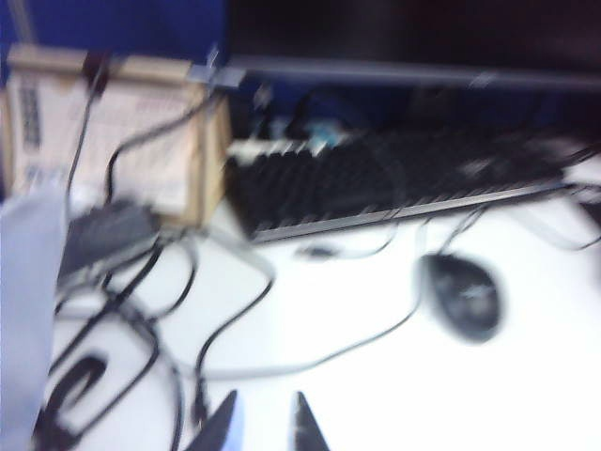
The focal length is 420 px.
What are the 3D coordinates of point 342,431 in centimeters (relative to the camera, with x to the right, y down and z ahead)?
(2.2, 13.3, 27.8)

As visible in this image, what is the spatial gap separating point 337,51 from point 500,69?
0.706 feet

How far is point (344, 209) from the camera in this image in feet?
1.46

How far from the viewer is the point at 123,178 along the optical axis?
0.38 metres

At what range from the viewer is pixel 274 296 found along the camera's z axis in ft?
1.22

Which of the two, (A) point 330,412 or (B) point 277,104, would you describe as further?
(B) point 277,104

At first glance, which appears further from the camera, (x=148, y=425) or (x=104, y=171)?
(x=104, y=171)

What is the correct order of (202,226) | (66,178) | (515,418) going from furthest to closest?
(202,226) > (66,178) > (515,418)

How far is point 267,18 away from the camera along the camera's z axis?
0.40 m

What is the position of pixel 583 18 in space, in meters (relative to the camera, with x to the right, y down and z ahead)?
(0.330, -0.250, 0.509)

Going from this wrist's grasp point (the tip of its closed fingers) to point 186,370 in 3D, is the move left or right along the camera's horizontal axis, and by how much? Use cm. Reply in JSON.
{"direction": "left", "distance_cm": 7.8}

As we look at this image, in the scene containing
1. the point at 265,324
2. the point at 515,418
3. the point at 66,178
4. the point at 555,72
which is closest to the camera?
the point at 515,418

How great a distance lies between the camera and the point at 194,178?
0.40 m

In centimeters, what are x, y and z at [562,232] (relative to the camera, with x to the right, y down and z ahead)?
(29.4, 0.7, 49.5)

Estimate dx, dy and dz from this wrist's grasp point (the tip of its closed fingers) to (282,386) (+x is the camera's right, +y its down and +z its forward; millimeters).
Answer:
(-9, 75, 206)

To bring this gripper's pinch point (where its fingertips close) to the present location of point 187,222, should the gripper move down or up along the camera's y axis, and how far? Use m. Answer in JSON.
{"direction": "up", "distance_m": 0.042}

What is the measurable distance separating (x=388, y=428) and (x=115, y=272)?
25.5cm

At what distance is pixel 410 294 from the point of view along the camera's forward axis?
389mm

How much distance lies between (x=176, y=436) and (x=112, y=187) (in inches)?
8.63

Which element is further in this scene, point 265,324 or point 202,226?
point 202,226

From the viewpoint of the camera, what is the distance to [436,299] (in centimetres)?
38.5

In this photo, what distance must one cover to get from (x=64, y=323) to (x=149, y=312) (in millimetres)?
61

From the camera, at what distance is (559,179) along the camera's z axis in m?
0.54

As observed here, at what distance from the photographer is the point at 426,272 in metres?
0.42

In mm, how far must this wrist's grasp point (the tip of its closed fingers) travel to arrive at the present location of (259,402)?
213

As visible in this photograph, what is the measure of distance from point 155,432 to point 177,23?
43.8 cm
